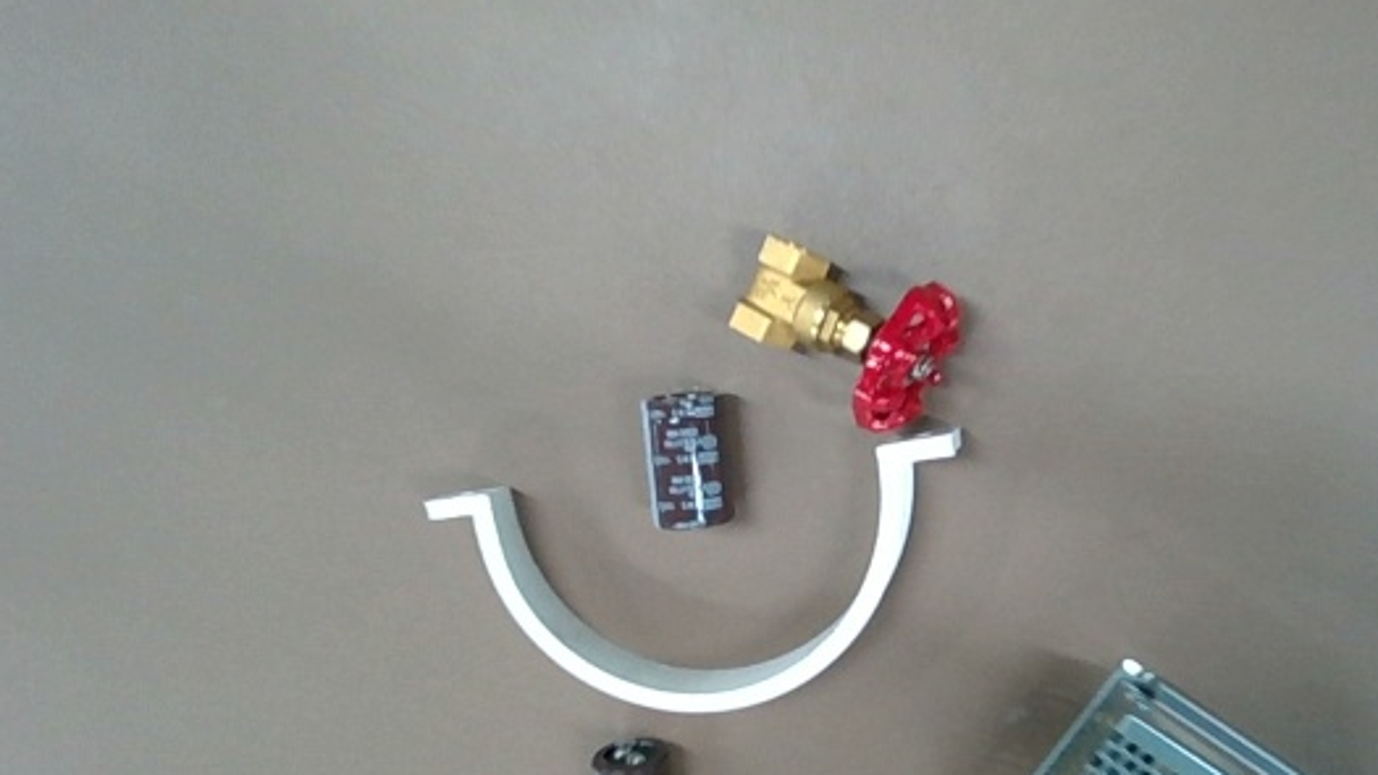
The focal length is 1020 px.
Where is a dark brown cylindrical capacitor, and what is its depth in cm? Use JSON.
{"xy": [633, 771], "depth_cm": 38.7}
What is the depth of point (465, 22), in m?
0.366
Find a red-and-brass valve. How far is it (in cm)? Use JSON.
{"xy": [796, 306], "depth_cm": 33.8}
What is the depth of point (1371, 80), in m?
0.312
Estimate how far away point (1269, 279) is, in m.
0.328
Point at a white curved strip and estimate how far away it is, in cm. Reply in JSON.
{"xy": [662, 686], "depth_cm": 37.9}
